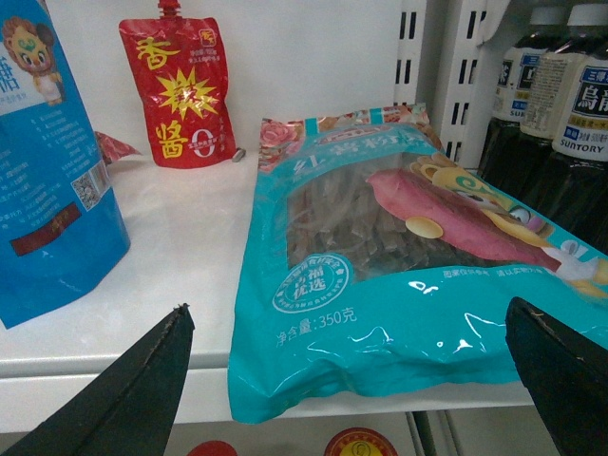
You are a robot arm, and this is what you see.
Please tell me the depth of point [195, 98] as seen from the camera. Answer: 40.9 centimetres
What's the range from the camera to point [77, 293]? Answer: 23.0 centimetres
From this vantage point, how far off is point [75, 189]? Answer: 23.4 centimetres
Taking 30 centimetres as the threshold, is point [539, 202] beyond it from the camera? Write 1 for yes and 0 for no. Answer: 1
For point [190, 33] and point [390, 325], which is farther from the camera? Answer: point [190, 33]
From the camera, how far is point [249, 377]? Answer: 15.8 centimetres
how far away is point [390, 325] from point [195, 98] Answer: 34.9 centimetres
